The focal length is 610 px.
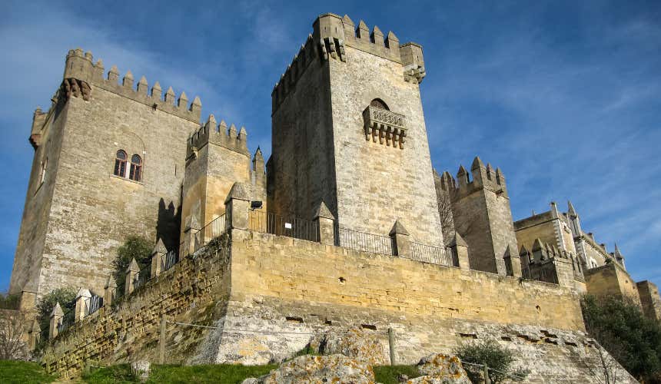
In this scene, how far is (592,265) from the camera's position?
44.0 meters

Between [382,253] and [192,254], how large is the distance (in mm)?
5694

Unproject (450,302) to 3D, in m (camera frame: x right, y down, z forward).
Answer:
(3.78, 3.46, 19.16)

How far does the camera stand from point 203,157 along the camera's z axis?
80.6 feet

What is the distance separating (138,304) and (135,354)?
1851mm

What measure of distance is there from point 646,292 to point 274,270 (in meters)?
25.9

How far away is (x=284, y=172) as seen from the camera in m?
26.5

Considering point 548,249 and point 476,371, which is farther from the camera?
point 548,249

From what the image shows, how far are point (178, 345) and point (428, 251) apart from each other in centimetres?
1035

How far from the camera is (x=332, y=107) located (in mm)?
23562

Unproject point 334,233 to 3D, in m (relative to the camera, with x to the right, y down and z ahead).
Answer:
(0.15, 1.46, 21.27)

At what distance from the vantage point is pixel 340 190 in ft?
72.0

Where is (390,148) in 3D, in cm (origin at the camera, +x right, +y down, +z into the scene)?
(237, -173, 2425)

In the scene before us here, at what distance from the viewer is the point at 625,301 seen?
29031 millimetres

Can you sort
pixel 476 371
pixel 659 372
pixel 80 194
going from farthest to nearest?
1. pixel 80 194
2. pixel 659 372
3. pixel 476 371

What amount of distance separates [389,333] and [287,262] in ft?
11.5

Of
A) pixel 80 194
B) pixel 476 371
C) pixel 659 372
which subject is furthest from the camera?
pixel 80 194

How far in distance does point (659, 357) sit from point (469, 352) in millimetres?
11539

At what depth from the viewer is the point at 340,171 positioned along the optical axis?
22.3 meters

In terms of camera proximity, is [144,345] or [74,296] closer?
[144,345]

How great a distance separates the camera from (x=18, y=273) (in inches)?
1105

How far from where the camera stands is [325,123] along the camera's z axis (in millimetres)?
23859

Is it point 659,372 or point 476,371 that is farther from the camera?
point 659,372
